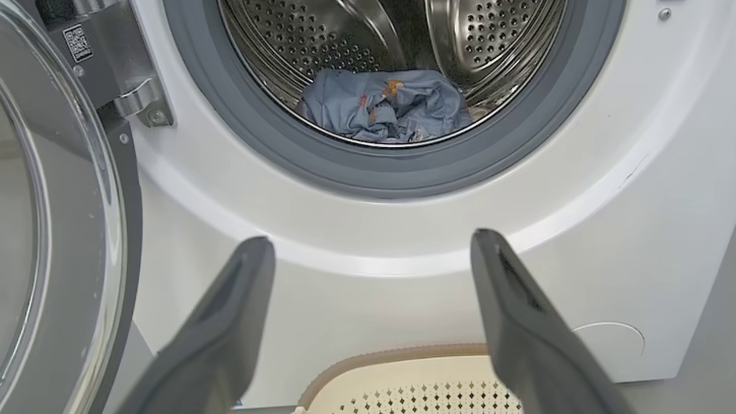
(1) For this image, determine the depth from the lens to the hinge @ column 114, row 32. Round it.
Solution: 33 cm
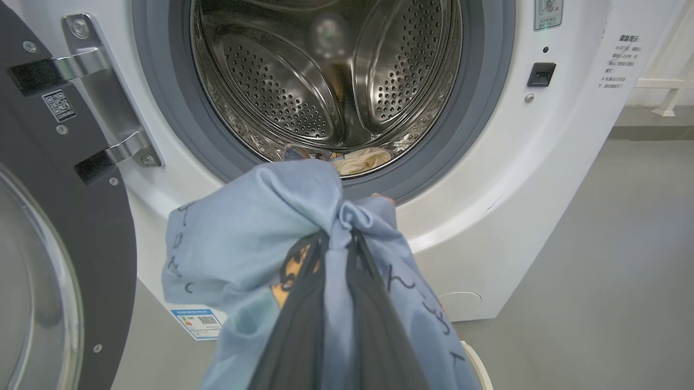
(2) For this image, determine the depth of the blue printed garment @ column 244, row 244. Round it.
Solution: 9 cm
